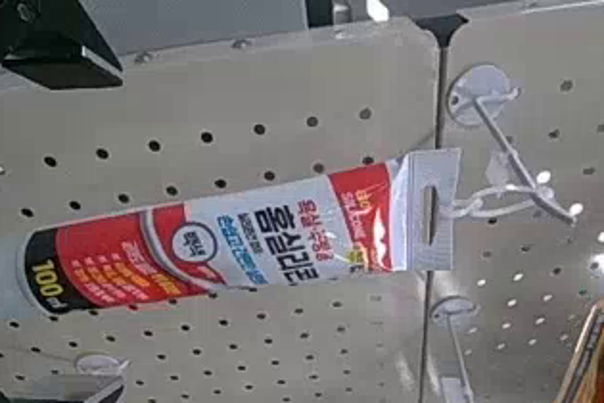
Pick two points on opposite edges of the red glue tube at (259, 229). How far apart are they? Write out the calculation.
Physical span ≈ 14.5 cm
Edge pixels: (19, 256), (429, 211)
Span in pixels = √((429 - 19)² + (256 - 211)²) = 412 px
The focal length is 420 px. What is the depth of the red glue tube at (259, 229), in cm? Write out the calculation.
Distance = focal length × physical span / span in pixels = 420 × 14.5 / 412 = 14.8 cm
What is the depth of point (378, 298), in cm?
31.4
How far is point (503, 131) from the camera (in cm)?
23.9
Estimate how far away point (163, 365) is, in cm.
33.7
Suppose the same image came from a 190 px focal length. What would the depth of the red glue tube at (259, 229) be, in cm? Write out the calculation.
Distance = focal length × physical span / span in pixels = 190 × 14.5 / 412 = 6.7 cm
